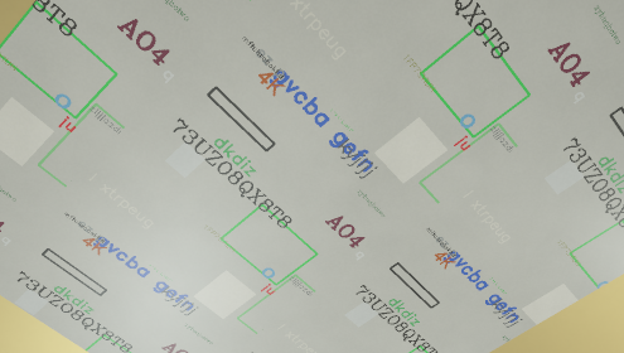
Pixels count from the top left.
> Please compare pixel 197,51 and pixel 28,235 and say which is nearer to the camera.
pixel 197,51
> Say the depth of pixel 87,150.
20 centimetres
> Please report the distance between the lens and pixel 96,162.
20 centimetres
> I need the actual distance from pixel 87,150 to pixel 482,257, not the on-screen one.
15 centimetres
